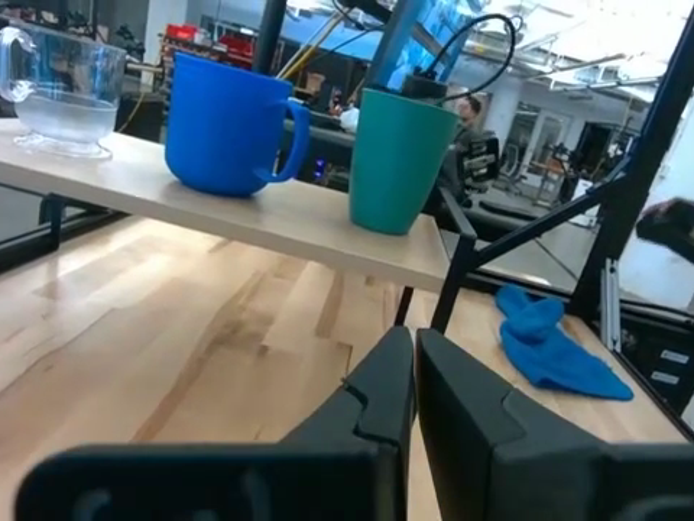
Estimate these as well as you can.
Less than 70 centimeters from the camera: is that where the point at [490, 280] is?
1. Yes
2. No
2

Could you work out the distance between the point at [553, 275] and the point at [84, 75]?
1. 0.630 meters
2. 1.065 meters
2

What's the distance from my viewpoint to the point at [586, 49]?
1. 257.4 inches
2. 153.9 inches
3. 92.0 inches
2

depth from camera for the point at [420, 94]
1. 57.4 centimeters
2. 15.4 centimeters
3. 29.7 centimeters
1

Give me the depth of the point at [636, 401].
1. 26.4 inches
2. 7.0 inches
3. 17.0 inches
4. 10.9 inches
1

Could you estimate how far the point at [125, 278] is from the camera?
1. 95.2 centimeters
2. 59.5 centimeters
2

